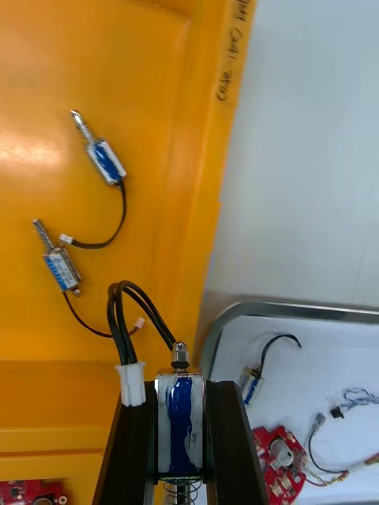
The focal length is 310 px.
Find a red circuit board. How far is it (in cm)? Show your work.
Location: (283, 484)
Edge pixels: (264, 468), (306, 458)
Span in the image = sqrt((306 - 264)**2 + (468 - 458)**2) = 43 px
True span ~ 4.1 cm
Depth = focal length * true span / span in the image = 310 * 4.1 / 43 = 29.6 cm
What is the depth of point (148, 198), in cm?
23.5
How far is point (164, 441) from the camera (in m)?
0.090
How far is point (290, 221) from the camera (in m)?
0.272
